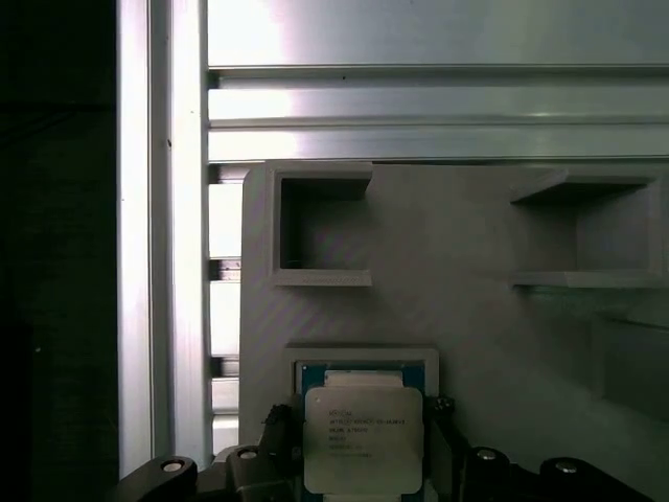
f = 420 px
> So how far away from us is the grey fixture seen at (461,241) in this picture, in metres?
0.167 m or so.
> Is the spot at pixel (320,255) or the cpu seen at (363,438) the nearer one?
Going with the cpu seen at (363,438).
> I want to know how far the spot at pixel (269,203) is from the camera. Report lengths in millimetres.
127 mm.
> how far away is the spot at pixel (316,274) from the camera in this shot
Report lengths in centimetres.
Somewhere near 12.7 cm.
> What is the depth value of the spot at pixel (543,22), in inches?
Its depth is about 6.9 in.
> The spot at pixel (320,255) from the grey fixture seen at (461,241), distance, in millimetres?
~57 mm
